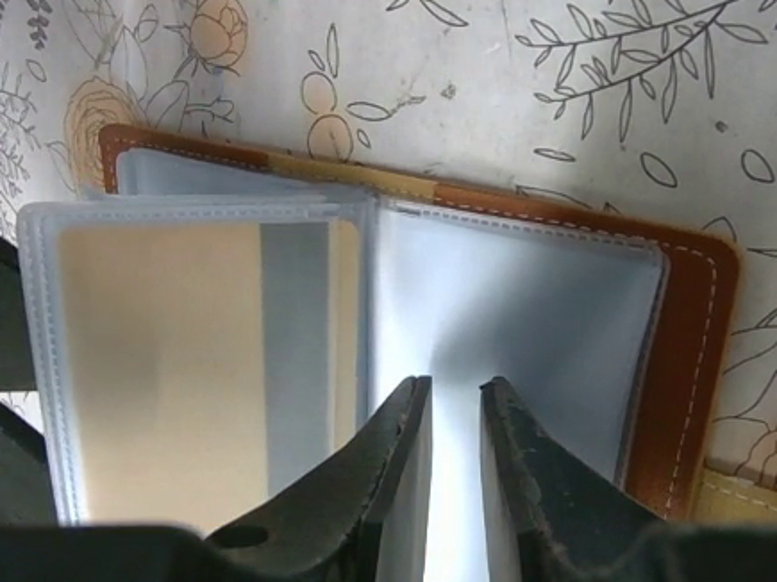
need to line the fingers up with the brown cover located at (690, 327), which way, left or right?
right
